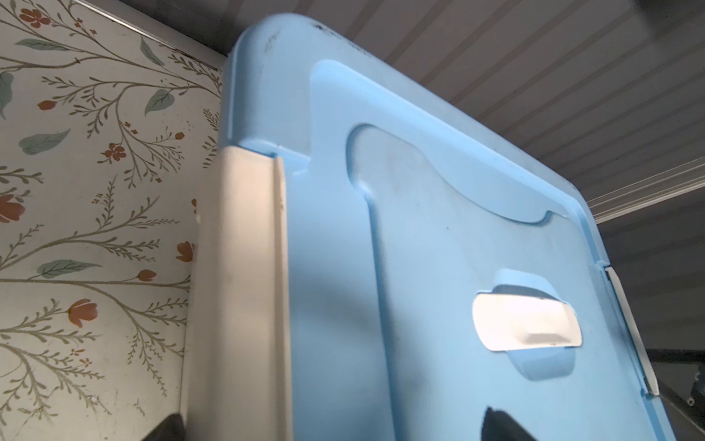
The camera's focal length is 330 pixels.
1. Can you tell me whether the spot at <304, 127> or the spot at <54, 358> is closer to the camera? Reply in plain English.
Closer: the spot at <304, 127>
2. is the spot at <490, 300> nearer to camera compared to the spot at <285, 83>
Nope
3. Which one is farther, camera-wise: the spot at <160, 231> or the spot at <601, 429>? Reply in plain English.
The more distant is the spot at <160, 231>.
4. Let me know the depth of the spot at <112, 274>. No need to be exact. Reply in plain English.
Around 21 cm.
